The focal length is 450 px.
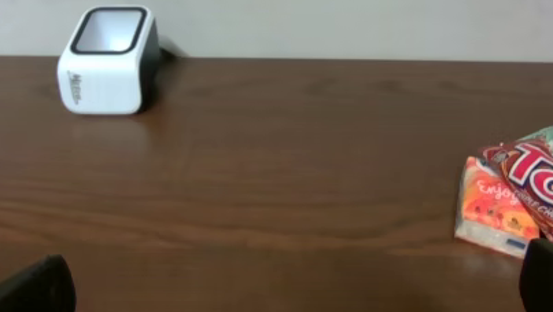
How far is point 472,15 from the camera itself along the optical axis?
0.550 m

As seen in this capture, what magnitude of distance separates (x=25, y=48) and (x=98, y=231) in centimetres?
39.8

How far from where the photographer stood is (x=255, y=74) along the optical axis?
1.865 ft

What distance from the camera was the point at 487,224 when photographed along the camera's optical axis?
1.056ft

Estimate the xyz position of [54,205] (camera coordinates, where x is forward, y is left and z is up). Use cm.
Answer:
(37.1, 18.2, -4.0)

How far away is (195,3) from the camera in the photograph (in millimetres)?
561

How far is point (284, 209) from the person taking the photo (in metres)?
0.364

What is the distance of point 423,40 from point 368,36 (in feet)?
0.240

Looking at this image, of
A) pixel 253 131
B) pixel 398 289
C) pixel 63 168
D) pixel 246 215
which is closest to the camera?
pixel 398 289

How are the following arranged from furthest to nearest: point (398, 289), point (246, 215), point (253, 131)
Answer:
1. point (253, 131)
2. point (246, 215)
3. point (398, 289)

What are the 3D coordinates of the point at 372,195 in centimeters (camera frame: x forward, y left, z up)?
(37.6, -8.1, -3.3)

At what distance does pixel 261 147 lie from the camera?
0.436 m

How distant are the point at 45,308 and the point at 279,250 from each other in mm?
247

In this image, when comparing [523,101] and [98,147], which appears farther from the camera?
[523,101]

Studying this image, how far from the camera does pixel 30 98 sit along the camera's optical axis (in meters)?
0.524

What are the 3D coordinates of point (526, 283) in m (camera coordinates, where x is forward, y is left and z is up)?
(0.094, -0.053, -0.027)

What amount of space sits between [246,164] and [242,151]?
0.76 inches

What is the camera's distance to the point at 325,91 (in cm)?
52.9

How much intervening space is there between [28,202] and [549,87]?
0.576 meters

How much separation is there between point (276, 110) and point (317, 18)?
0.154 metres

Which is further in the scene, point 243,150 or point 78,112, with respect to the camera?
point 78,112

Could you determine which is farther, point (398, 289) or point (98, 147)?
point (98, 147)

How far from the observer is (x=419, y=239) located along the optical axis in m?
0.334
